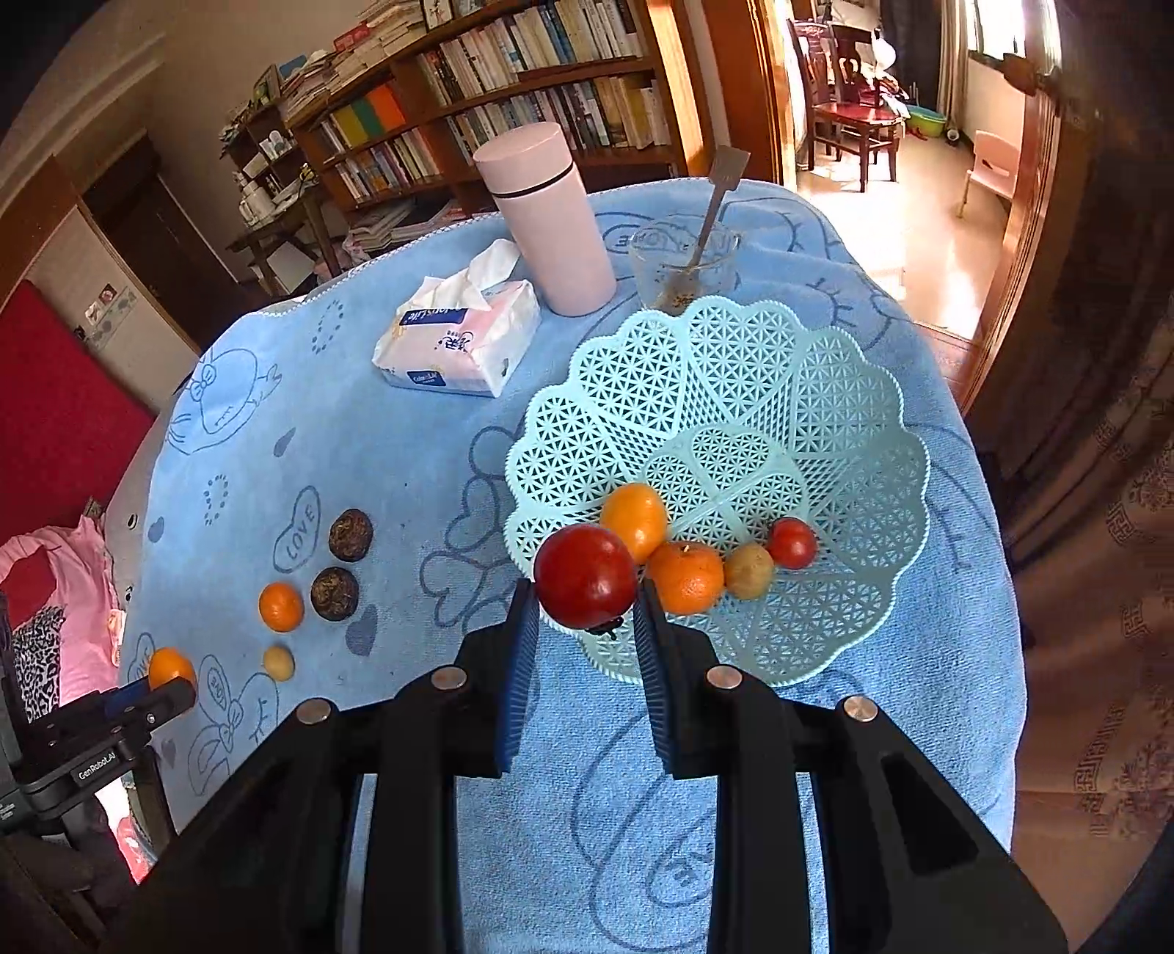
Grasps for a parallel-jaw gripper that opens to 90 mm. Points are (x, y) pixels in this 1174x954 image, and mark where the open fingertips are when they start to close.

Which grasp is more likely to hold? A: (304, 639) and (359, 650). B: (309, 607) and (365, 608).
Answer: B

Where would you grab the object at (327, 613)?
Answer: [[310, 619], [367, 567]]

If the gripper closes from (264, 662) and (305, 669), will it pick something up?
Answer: Yes

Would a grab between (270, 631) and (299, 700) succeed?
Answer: Yes

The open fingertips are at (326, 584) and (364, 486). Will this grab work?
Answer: No

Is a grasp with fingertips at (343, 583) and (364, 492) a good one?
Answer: No

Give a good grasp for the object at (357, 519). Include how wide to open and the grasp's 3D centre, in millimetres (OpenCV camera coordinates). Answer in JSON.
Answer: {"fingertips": [[328, 528], [379, 550]], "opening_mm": 65, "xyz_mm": [-173, 44, 308]}

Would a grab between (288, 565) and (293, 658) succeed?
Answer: Yes

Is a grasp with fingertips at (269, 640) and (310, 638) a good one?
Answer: No

